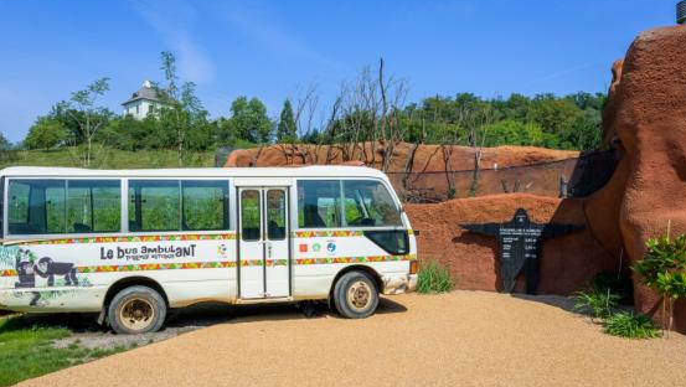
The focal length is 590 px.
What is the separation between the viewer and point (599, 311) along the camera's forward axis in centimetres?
876

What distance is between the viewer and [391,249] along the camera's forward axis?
907cm

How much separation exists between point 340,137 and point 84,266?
11.3m

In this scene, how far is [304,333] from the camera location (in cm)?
789

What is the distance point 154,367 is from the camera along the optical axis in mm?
6285

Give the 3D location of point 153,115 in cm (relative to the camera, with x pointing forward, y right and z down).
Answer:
(2026, -648, -265)

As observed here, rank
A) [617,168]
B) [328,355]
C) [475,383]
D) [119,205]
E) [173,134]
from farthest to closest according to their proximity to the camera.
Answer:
[173,134]
[617,168]
[119,205]
[328,355]
[475,383]

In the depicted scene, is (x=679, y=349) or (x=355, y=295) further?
(x=355, y=295)

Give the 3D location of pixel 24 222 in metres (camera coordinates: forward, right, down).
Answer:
(7.68, -4.12, 0.38)

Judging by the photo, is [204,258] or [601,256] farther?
[601,256]

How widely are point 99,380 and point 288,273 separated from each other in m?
3.27

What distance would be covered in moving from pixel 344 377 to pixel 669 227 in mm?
4926

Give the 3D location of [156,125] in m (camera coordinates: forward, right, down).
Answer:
(19.74, -6.19, -2.25)

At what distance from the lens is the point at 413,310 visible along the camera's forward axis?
30.7ft

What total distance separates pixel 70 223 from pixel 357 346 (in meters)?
4.11

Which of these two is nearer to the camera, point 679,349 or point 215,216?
point 679,349

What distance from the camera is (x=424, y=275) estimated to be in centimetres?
1120

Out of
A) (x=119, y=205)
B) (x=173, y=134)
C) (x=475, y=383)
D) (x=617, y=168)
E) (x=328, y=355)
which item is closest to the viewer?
(x=475, y=383)

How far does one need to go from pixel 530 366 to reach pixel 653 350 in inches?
71.3

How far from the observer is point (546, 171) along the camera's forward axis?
12391mm

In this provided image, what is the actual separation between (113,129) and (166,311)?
21.9m

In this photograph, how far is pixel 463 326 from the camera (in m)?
8.17

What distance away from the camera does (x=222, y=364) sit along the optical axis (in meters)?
6.44
